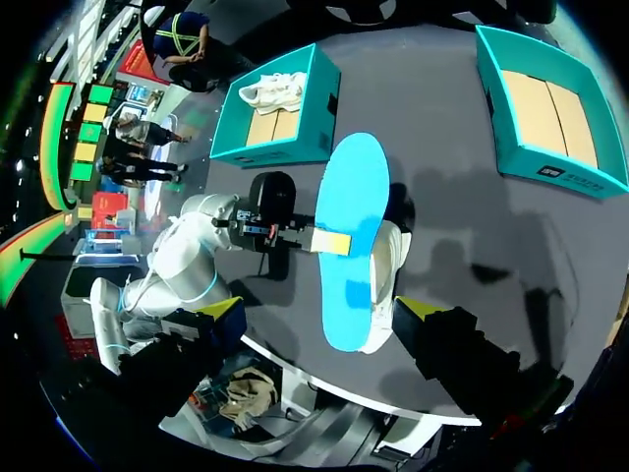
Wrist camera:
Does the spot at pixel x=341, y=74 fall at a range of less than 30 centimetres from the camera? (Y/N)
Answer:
N
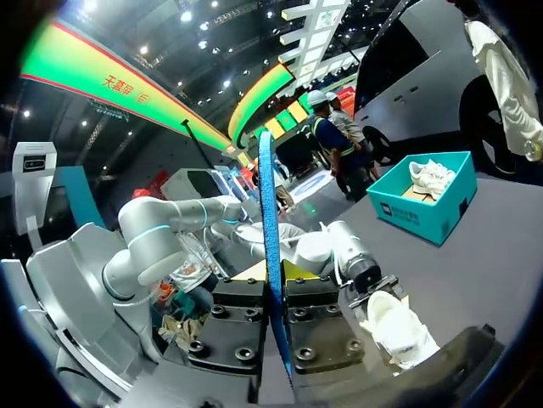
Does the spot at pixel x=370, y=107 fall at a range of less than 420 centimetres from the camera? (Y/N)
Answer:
Y
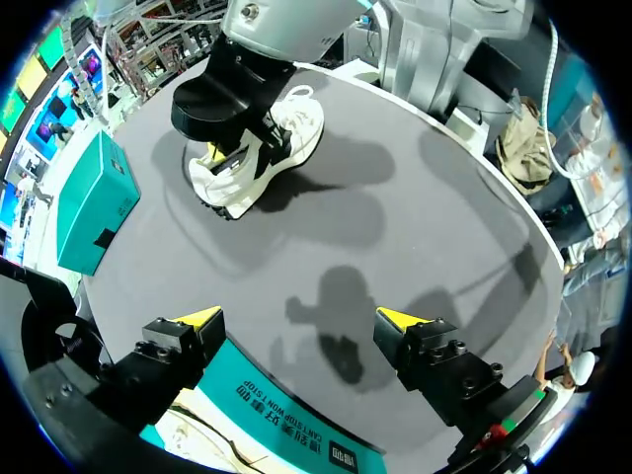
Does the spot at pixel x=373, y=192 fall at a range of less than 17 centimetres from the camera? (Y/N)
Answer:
N
